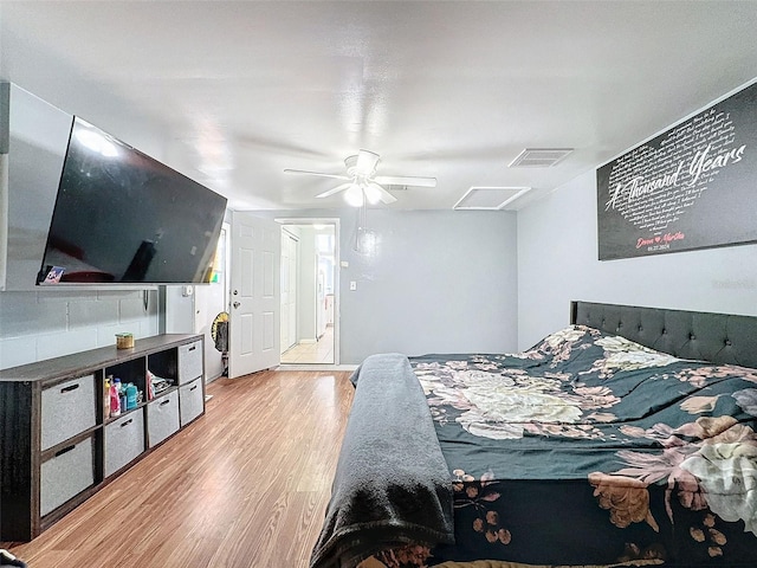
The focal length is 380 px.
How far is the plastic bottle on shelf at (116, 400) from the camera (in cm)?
236.9
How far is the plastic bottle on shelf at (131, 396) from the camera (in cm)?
251.0
